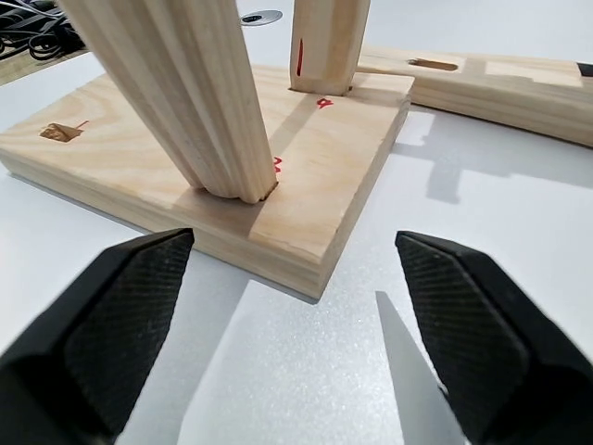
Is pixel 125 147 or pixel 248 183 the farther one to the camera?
pixel 125 147

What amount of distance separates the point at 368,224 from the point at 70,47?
53.4 centimetres

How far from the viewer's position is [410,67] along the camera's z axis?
0.206 metres

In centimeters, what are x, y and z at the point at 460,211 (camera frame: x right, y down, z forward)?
(8.4, -1.0, 14.3)

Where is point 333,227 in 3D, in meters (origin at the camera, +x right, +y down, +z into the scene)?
(0.015, -0.001, 0.109)

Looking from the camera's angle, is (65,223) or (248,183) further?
(65,223)

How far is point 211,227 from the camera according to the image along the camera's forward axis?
116 millimetres

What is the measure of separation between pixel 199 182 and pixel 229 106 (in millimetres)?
48

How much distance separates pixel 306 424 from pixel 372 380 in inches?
1.02

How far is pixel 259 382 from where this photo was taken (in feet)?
0.322

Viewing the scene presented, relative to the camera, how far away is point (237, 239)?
0.370 ft

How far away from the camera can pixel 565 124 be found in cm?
17.0

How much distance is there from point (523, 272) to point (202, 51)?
14.5 cm

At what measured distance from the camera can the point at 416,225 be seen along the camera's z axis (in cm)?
14.0

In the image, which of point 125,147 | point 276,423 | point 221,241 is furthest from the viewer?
point 125,147

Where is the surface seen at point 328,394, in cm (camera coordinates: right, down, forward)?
(1.1, 5.5, 9.4)

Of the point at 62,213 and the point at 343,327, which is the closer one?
the point at 343,327

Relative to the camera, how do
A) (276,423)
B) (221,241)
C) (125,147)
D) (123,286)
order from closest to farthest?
(123,286) → (276,423) → (221,241) → (125,147)

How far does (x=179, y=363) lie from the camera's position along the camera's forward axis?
10.5 centimetres

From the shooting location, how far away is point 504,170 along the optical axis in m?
0.160

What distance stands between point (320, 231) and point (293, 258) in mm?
15

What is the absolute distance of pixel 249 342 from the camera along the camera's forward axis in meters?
0.107

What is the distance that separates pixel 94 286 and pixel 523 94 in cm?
23.9
